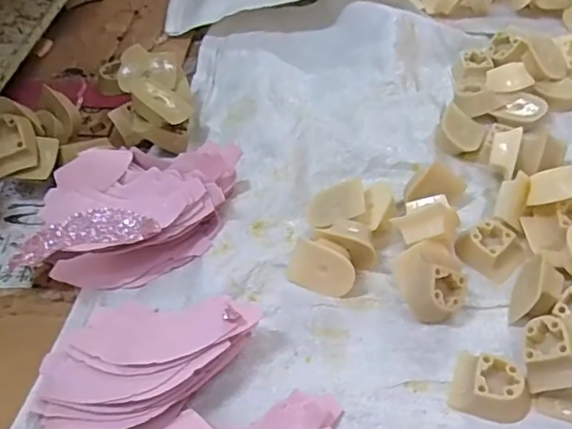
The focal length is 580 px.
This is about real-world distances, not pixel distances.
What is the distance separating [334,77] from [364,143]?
116 millimetres

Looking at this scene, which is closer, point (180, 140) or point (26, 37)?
point (180, 140)

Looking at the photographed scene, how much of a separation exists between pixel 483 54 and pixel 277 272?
337mm

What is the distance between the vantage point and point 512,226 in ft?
1.463

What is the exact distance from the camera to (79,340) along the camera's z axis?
0.389 meters

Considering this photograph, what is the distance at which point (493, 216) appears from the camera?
17.92 inches

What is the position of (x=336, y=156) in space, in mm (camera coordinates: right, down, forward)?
(45, -51, 512)

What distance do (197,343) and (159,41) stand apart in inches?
16.36

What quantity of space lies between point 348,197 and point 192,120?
198 millimetres

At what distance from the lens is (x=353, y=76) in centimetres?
59.3

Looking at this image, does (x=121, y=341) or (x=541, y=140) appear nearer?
(x=121, y=341)

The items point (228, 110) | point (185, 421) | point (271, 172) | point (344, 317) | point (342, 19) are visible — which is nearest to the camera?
point (185, 421)

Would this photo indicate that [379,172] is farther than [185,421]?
Yes

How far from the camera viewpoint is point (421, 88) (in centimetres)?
58.1

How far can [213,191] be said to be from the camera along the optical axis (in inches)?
17.81

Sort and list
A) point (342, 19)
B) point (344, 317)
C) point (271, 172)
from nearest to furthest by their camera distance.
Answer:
point (344, 317), point (271, 172), point (342, 19)

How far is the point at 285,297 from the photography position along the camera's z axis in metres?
0.434

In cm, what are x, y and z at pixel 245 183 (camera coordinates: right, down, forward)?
(-3.5, -2.7, 49.4)

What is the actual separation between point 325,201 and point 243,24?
1.045 feet

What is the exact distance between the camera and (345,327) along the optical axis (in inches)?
16.38

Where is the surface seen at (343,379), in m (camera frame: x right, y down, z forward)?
(0.039, 0.112, 0.390)

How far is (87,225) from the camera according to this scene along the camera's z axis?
444 millimetres

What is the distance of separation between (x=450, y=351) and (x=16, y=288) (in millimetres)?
330
